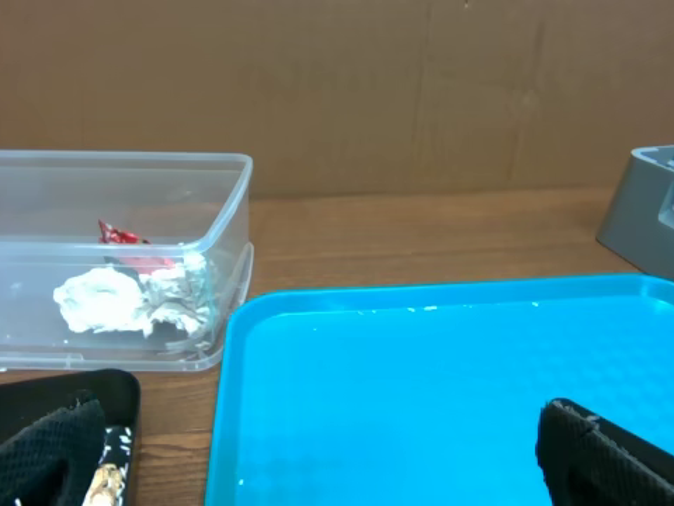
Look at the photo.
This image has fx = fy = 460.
the brown cardboard wall located at (322, 85) depth estimate: 542 mm.
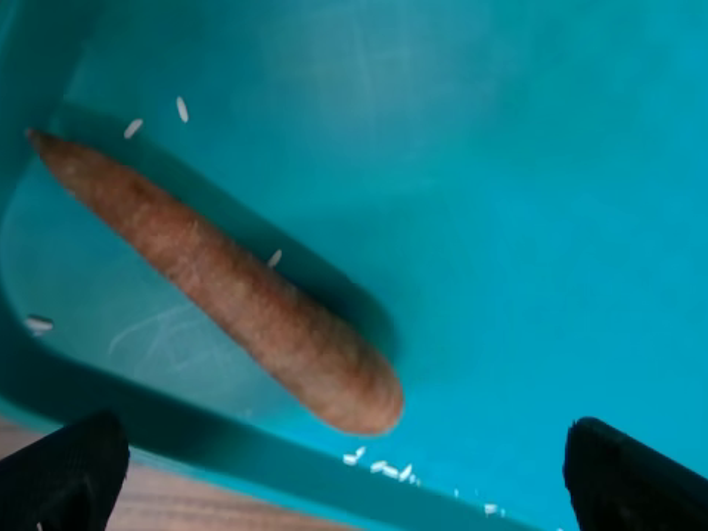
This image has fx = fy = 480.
the carrot located at (221, 280) depth estimate: 125 mm.
